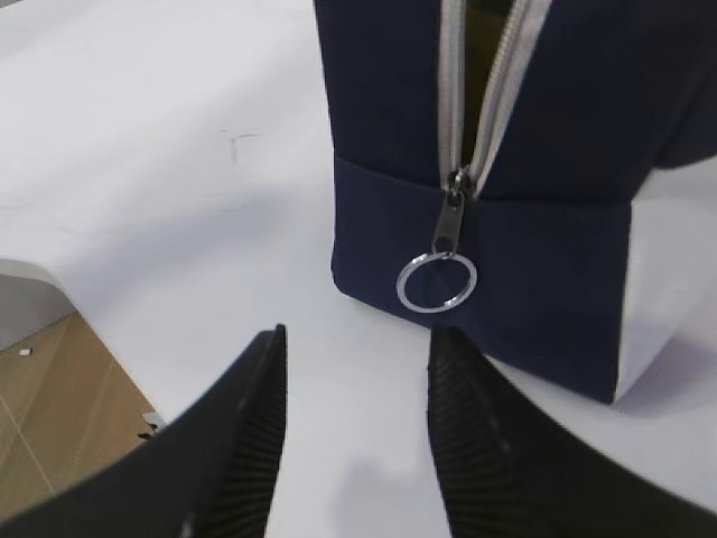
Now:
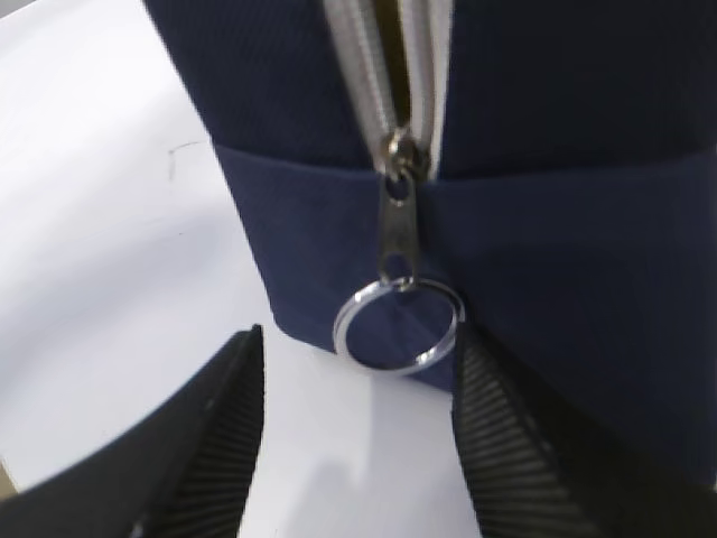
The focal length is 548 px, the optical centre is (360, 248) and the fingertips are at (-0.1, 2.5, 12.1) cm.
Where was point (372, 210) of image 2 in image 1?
[434, 211]
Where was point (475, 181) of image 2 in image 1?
[501, 201]
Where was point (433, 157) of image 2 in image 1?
[478, 185]
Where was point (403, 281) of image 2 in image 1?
[446, 254]
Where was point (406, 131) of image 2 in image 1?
[466, 169]
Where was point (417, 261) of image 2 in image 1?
[457, 244]
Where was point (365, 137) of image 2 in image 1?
[440, 168]
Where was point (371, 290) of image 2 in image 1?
[424, 257]
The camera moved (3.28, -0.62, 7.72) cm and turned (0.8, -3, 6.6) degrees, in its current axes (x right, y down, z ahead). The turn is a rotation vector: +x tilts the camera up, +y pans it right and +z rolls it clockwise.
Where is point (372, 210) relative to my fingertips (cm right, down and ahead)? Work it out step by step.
Match in image 1: (434, 211)
Lens distortion: small
Without the rotation = (434, 211) rotated by (-0.8, 3, -6.6) degrees = (459, 208)
Disparity in x = 459 - 372 = 87 px
Pixels from centre = 459 - 360 = 99 px
Depth = (focal length * move right - pixels from centre * move ahead) / disparity = (548 * 3.28 - 99 * 7.72) / 87 = (1797.44 - 764.28) / 87 = 1033.16 / 87 = 11.9 cm
Right of the camera = (x - centre x) * depth / focal length = (372 - 360) * 11.9 / 548 = 0.3 cm
Down from the camera = (y - centre y) * depth / focal length = (210 - 248) * 11.9 / 548 = -0.8 cm
Offset = (right, down, depth) - fingertips = (0.3, -0.8, 11.9) - (-0.1, 2.5, 12.1) = (0.4, -3.3, -0.2) cm
Between the fingers? no
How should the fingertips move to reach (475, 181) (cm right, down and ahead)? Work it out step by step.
Match in image 1: (501, 201)
Lens distortion: small
Without the rotation = (501, 201) rotated by (-0.8, 3, -6.6) degrees = (526, 190)
Disparity in x = 526 - 475 = 51 px
Pixels from centre = 526 - 360 = 166 px
Depth = (focal length * move right - pixels from centre * move ahead) / disparity = (548 * 3.28 - 166 * 7.72) / 51 = (1797.44 - 1281.52) / 51 = 515.92 / 51 = 10.1 cm
Right of the camera = (x - centre x) * depth / focal length = (475 - 360) * 10.1 / 548 = 2.1 cm
Down from the camera = (y - centre y) * depth / focal length = (181 - 248) * 10.1 / 548 = -1.2 cm
Offset = (right, down, depth) - fingertips = (2.1, -1.2, 10.1) - (-0.1, 2.5, 12.1) = (2.2, -3.7, -2.0) cm
Between the fingers? no
